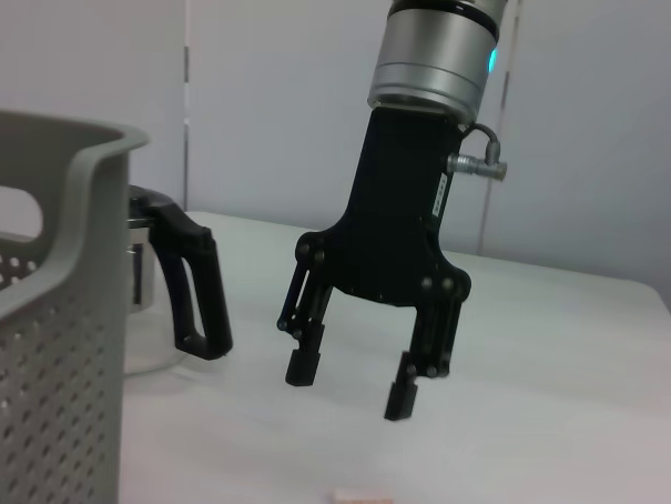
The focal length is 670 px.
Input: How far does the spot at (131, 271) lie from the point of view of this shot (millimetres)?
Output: In this image, the depth of the spot at (131, 271) is roughly 482 mm.
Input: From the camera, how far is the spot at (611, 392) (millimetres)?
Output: The camera depth at the spot at (611, 392) is 533 mm.
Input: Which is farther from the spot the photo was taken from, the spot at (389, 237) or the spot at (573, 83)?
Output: Between the spot at (573, 83) and the spot at (389, 237), the one that lies farther from the camera is the spot at (573, 83).
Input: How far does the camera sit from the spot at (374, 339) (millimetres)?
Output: The spot at (374, 339) sits 580 mm from the camera.
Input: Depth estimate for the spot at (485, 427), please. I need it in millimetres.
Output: Measured from the camera, the spot at (485, 427) is 463 mm away.
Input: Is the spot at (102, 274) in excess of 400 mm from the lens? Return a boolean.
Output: False
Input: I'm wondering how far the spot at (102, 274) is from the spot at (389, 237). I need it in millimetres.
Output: The spot at (389, 237) and the spot at (102, 274) are 132 mm apart.
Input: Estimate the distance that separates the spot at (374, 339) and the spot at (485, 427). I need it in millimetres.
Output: From the spot at (374, 339) to the spot at (485, 427) it is 143 mm.
